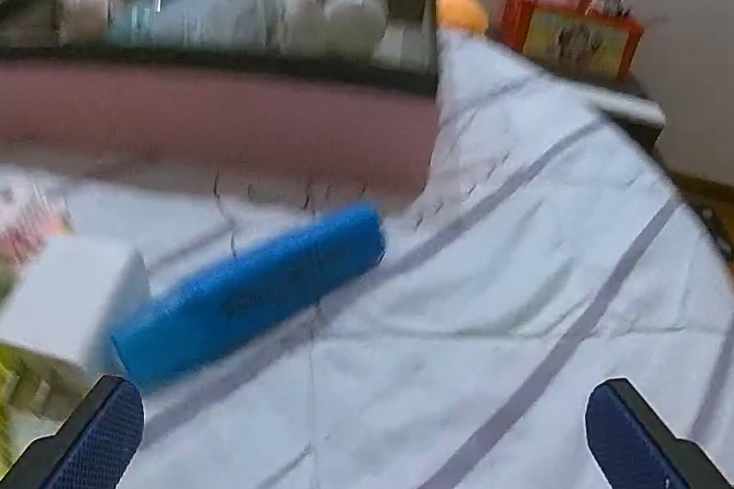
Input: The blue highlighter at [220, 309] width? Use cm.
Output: 2.5
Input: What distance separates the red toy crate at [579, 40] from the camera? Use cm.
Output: 111.6
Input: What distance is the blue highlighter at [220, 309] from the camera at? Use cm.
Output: 15.9
